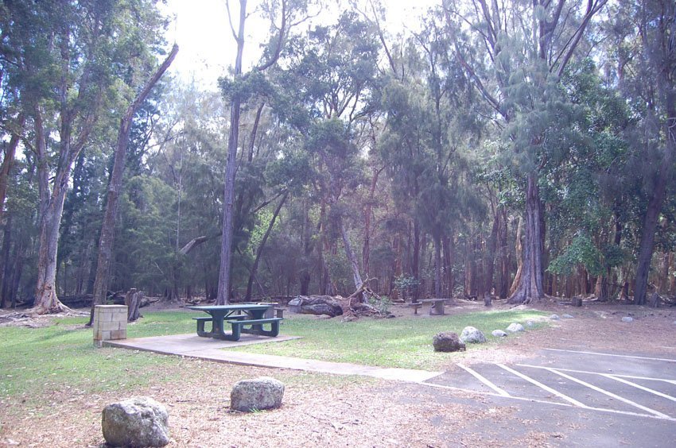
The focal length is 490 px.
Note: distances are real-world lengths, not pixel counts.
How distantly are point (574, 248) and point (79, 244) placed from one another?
2886cm

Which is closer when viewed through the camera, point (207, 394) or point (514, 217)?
point (207, 394)

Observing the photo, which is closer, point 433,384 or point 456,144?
point 433,384

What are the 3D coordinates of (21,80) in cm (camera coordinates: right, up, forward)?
(-949, 431, 1473)

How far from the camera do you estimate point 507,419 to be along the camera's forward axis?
15.4ft

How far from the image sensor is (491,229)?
3459 cm

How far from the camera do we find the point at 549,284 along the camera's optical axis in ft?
106

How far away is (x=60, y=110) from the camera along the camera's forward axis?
703 inches

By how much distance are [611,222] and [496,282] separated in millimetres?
12363

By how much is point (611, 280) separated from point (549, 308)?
343 inches

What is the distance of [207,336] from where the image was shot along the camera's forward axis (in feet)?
36.3

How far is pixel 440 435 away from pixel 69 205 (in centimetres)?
3426

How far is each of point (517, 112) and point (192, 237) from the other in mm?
20646

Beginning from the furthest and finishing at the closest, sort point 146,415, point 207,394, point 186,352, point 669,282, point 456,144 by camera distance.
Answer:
point 669,282
point 456,144
point 186,352
point 207,394
point 146,415

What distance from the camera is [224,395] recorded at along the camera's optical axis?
5.64 metres

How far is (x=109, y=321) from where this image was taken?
401 inches

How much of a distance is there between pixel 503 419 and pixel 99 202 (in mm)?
33480

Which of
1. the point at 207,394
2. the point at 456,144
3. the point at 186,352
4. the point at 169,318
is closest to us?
the point at 207,394

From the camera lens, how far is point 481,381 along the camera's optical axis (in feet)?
20.9

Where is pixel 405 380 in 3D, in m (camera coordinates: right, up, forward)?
(0.87, -2.03, 6.34)

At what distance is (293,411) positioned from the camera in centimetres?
486

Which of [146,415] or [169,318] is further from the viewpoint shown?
[169,318]

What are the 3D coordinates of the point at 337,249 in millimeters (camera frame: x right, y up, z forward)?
(-25, -1652, 31391)
